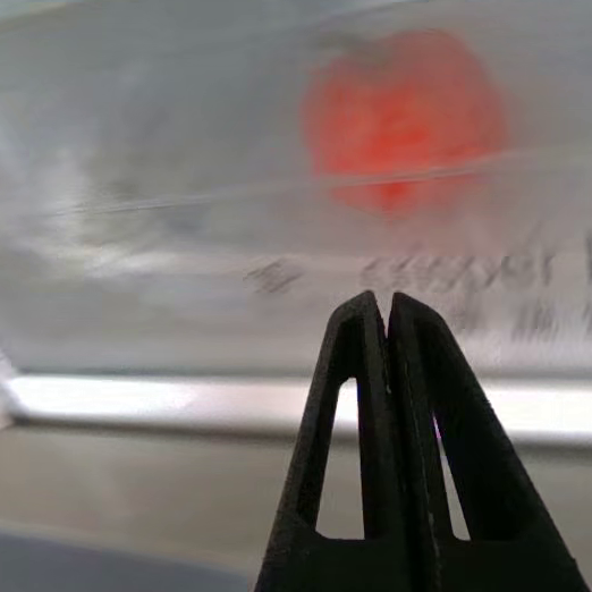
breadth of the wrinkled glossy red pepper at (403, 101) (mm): 62
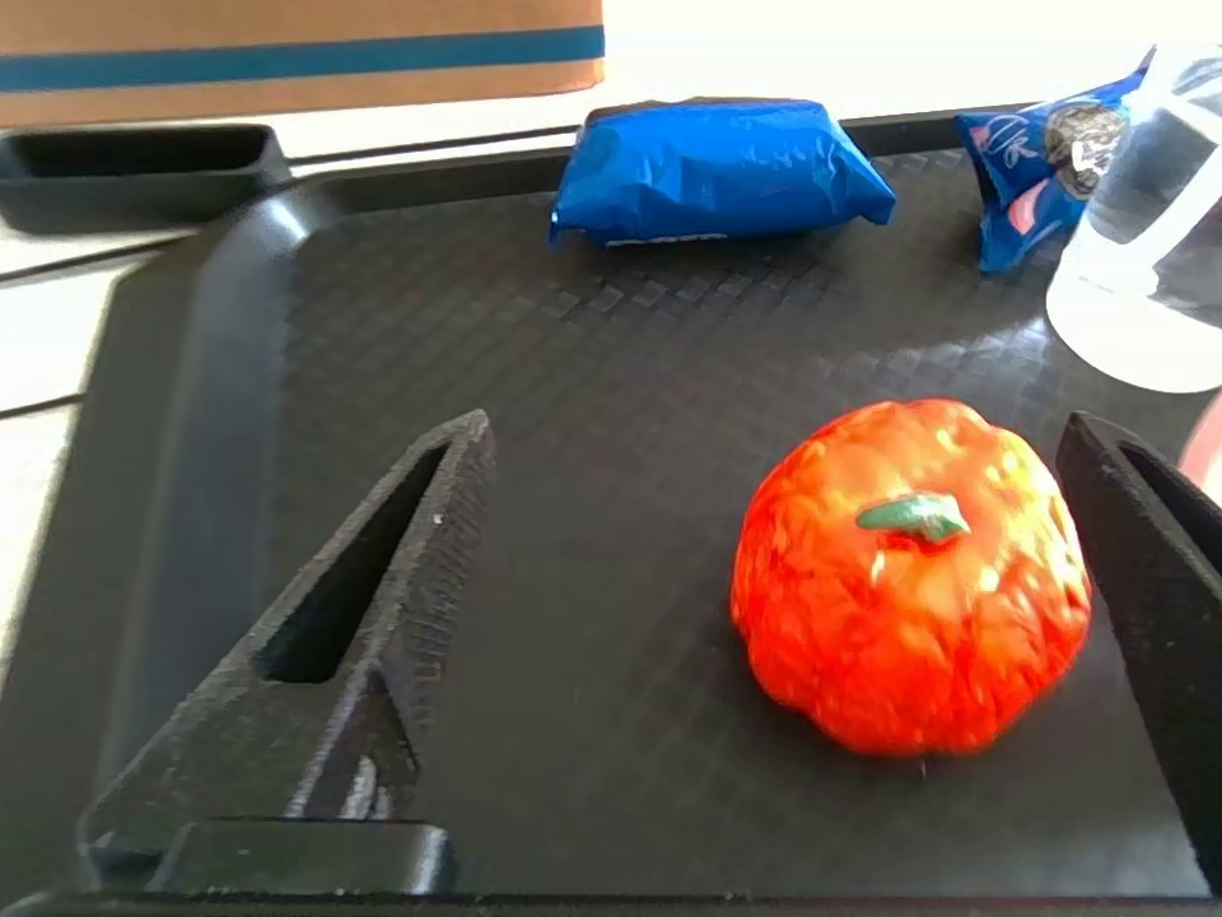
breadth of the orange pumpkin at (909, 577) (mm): 78
